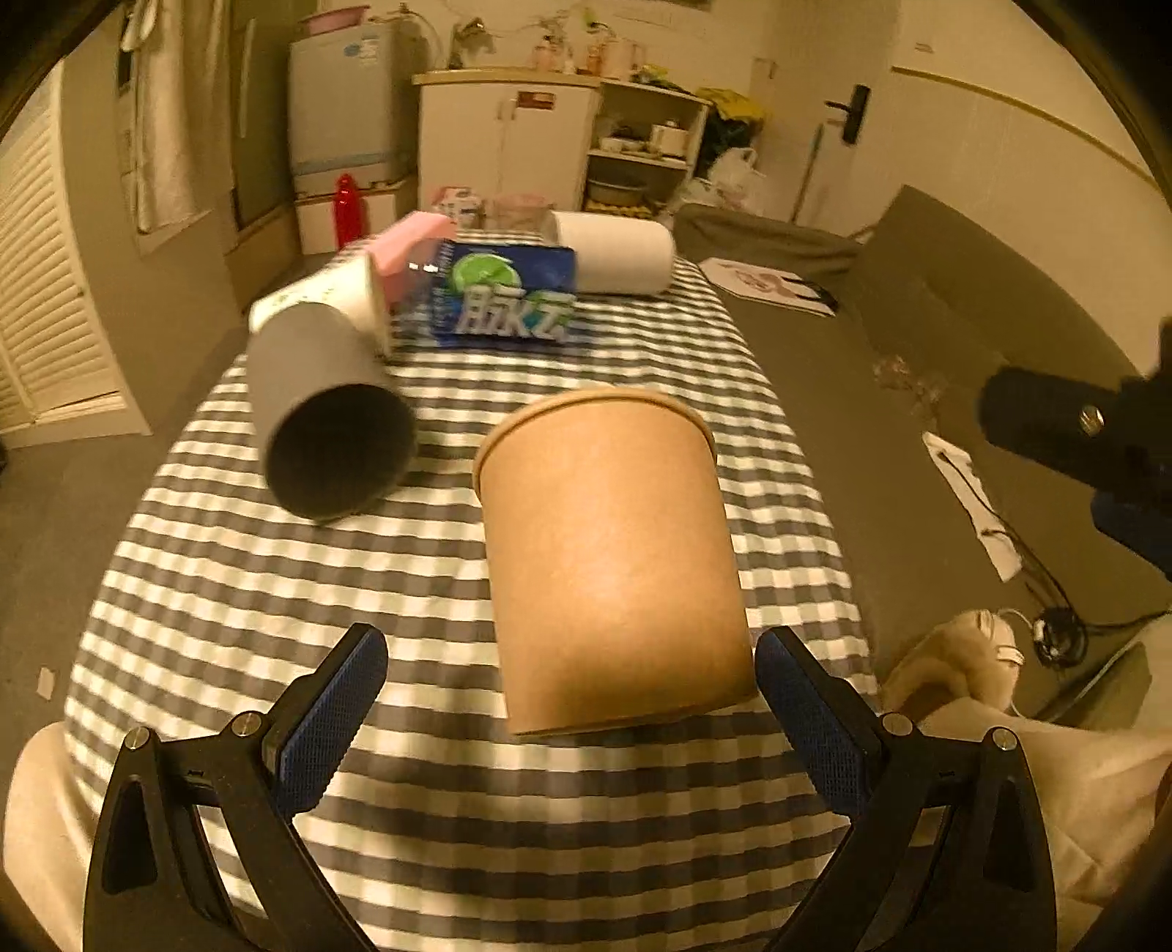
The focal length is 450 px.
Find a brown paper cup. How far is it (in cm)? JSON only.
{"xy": [612, 563], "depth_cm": 10.8}
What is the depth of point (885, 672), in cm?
39.2
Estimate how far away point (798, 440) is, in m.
0.606
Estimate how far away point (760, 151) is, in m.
1.494
